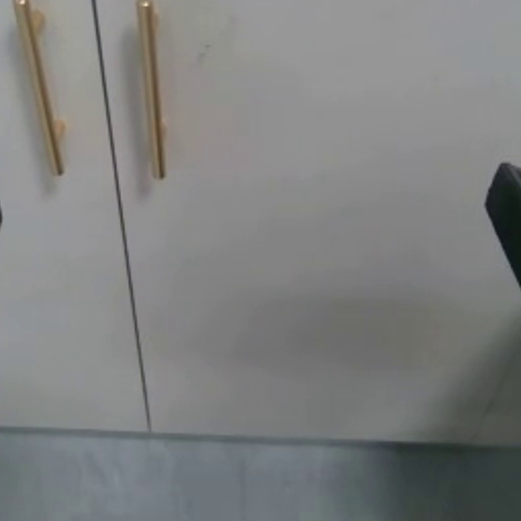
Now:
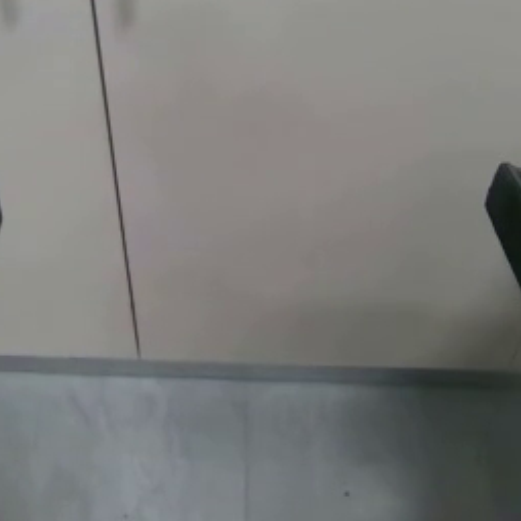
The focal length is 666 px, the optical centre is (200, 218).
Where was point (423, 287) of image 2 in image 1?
[396, 381]
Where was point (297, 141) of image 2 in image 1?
[286, 277]
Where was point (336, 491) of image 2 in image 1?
out of view
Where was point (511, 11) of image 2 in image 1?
[462, 190]
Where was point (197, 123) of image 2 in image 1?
[202, 264]
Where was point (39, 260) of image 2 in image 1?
[66, 358]
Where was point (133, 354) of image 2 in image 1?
[143, 425]
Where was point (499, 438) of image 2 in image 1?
[466, 497]
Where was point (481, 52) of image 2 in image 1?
[438, 217]
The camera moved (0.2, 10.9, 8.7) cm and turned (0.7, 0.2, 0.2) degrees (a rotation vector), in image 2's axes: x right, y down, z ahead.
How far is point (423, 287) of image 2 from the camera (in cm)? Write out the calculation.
Match in image 1: (396, 381)
Lens distortion: small
With the camera's turn undone = (396, 381) rotated by (-0.7, -0.2, -0.2) degrees = (395, 389)
Disparity in y = 389 − 287 = 102 px
Pixels from centre = 389 − 218 = 171 px
Depth = (focal length × move down − pixels from centre × move ahead) / disparity = (666 × 10.9 − 171 × 8.7) / 102 = (7259.4 − 1487.7) / 102 = 5771.7 / 102 = 56.6 cm
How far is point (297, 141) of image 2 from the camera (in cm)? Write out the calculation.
Match in image 1: (286, 277)
Lens distortion: small
With the camera's turn undone = (286, 277) rotated by (-0.7, -0.2, -0.2) degrees = (284, 285)
Disparity in y = 285 − 141 = 144 px
Pixels from centre = 285 − 218 = 67 px
Depth = (focal length × move down − pixels from centre × move ahead) / disparity = (666 × 10.9 − 67 × 8.7) / 144 = (7259.4 − 582.9) / 144 = 6676.5 / 144 = 46.4 cm
